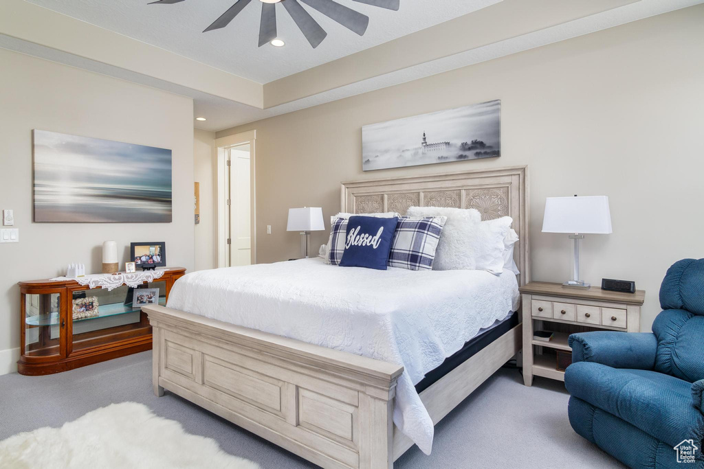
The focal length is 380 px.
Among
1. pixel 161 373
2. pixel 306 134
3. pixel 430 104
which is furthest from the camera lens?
pixel 306 134

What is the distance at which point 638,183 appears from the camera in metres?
2.66

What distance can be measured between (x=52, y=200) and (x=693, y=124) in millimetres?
4866

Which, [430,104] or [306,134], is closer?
[430,104]

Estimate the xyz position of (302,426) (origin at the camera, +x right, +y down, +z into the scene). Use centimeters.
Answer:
(-22, 88, 174)

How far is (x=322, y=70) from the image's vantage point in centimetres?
401

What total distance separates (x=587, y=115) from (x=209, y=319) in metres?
3.00

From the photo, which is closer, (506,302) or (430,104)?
(506,302)

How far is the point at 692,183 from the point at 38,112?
494cm

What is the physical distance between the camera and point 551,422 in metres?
2.18

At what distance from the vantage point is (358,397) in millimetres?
1533

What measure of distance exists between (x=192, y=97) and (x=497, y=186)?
3.30 metres

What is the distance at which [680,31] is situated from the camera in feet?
8.27

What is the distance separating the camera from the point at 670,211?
8.38ft

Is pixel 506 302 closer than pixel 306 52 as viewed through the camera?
Yes

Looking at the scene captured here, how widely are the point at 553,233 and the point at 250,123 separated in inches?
158

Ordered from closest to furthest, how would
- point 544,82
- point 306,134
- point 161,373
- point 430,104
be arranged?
point 161,373, point 544,82, point 430,104, point 306,134

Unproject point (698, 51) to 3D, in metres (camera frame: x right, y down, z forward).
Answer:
(2.23, -1.18, 2.46)

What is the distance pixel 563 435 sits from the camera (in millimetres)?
2051

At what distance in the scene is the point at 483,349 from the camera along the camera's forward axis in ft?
7.66

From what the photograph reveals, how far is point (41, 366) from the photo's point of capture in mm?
2998

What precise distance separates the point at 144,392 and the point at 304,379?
5.24ft

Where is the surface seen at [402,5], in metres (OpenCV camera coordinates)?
(0.39, -1.75, 2.92)
